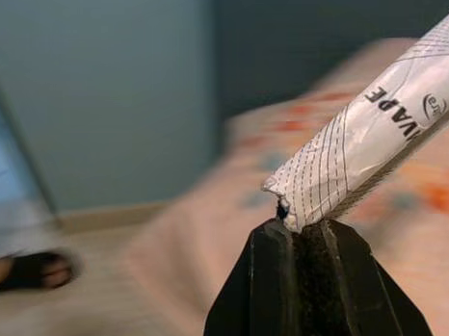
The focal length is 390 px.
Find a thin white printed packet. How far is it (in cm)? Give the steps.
Pixel: (409, 121)
Opposite edges: (394, 62), (444, 118)
Size in pixels = sqrt((444 - 394)^2 + (118 - 62)^2) = 75 px
True size: about 1.9 cm
Depth = focal length * true size / size in pixels = 390 * 1.9 / 75 = 9.9 cm
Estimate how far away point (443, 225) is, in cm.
29.8
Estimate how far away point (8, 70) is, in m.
0.795
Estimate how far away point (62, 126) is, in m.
0.855
